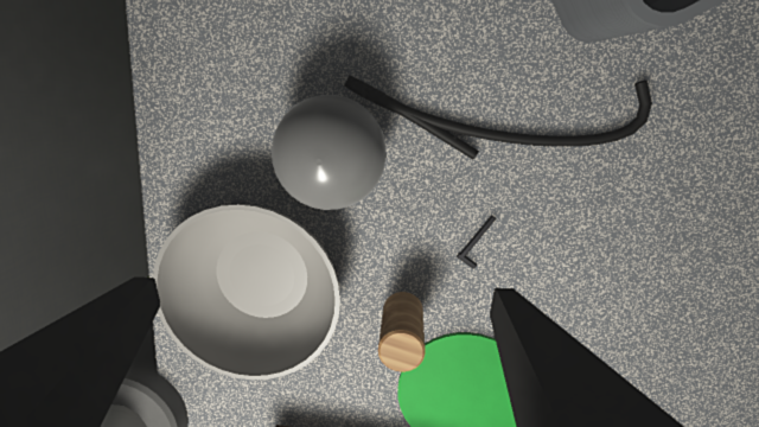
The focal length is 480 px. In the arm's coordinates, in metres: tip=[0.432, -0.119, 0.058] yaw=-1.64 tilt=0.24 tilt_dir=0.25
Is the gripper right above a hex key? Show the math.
Hex key: at (473, 242)
Spot straight below the gripper: (374, 174)
Gap right in the picture ≈ 0.066 m
Gap up in the picture ≈ -0.051 m
Picture right, in the arm's axes = (cos(yaw), sin(yaw)) = (cos(-1.64), sin(-1.64)) = (-0.069, -0.998)
Picture up, in the arm's axes = (-sin(yaw), cos(yaw)) = (0.998, -0.069)
Move = gap right × picture right + gap up × picture up = 0.066 × (-0.069, -0.998) + (-0.051) × (0.998, -0.069) = (-0.055, -0.062) m
Target = tip + move = (0.432, -0.119) + (-0.055, -0.062) = (0.377, -0.181) m
Distance to move = √((-0.055)² + (-0.062)²) = 0.083 m
Lined up (within 0.02 m)? 0.083 ≥ 0.02, so no
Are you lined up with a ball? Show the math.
Ball: at (329, 152)
Spot straight below the gripper: (374, 174)
Gap right in the picture ≈ -0.023 m
Gap up in the picture ≈ 0.014 m
Picture right, in the arm's axes = (cos(yaw), sin(yaw)) = (cos(-1.64), sin(-1.64)) = (-0.069, -0.998)
Picture up, in the arm's axes = (-sin(yaw), cos(yaw)) = (0.998, -0.069)
Move = gap right × picture right + gap up × picture up = -0.023 × (-0.069, -0.998) + 0.014 × (0.998, -0.069) = (0.016, 0.022) m
Target = tip + move = (0.432, -0.119) + (0.016, 0.022) = (0.448, -0.097) m
Distance to move = √(0.016² + 0.022²) = 0.027 m
Lined up (within 0.02 m)? 0.027 ≥ 0.02, so no
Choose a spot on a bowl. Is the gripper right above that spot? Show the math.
Bowl: at (247, 291)
Spot straight below the gripper: (374, 174)
Gap right in the picture ≈ -0.090 m
Gap up in the picture ≈ -0.097 m
Picture right, in the arm's axes = (cos(yaw), sin(yaw)) = (cos(-1.64), sin(-1.64)) = (-0.069, -0.998)
Picture up, in the arm's axes = (-sin(yaw), cos(yaw)) = (0.998, -0.069)
Move = gap right × picture right + gap up × picture up = -0.090 × (-0.069, -0.998) + (-0.097) × (0.998, -0.069) = (-0.091, 0.097) m
Target = tip + move = (0.432, -0.119) + (-0.091, 0.097) = (0.341, -0.022) m
Distance to move = √((-0.091)² + 0.097²) = 0.133 m
Lined up (within 0.02 m)? 0.133 ≥ 0.02, so no
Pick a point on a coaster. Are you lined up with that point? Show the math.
Coaster: at (457, 384)
Spot straight below the gripper: (374, 174)
Gap right in the picture ≈ 0.063 m
Gap up in the picture ≈ -0.161 m
Picture right, in the arm's axes = (cos(yaw), sin(yaw)) = (cos(-1.64), sin(-1.64)) = (-0.069, -0.998)
Picture up, in the arm's axes = (-sin(yaw), cos(yaw)) = (0.998, -0.069)
Move = gap right × picture right + gap up × picture up = 0.063 × (-0.069, -0.998) + (-0.161) × (0.998, -0.069) = (-0.165, -0.052) m
Target = tip + move = (0.432, -0.119) + (-0.165, -0.052) = (0.267, -0.171) m
Distance to move = √((-0.165)² + (-0.052)²) = 0.173 m
Lined up (within 0.02 m)? 0.173 ≥ 0.02, so no
